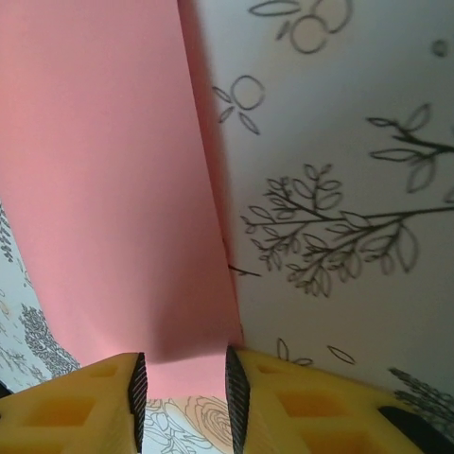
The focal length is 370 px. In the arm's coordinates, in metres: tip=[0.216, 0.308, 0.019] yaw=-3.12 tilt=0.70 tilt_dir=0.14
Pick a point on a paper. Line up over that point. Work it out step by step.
Paper: at (95, 189)
Spot straight below the gripper: (202, 351)
Error right in the image ~ -0.034 m
Error up in the image ~ 0.038 m
Image right, in the arm's axes = (cos(yaw), sin(yaw)) = (cos(-3.12), sin(-3.12)) = (-1.000, -0.022)
Image up, in the arm's axes = (-sin(yaw), cos(yaw)) = (0.022, -1.000)
Move = error right * image right + error up * image up = -0.034 * (-1.000, -0.022) + 0.038 * (0.022, -1.000) = (0.035, -0.037) m
Target = tip + move = (0.216, 0.308) + (0.035, -0.037) = (0.251, 0.271) m
Length of the move = sqrt(0.035**2 + (-0.037)**2) = 0.051 m
Lined up already (within 0.02 m)? 0.051 >= 0.02, so no
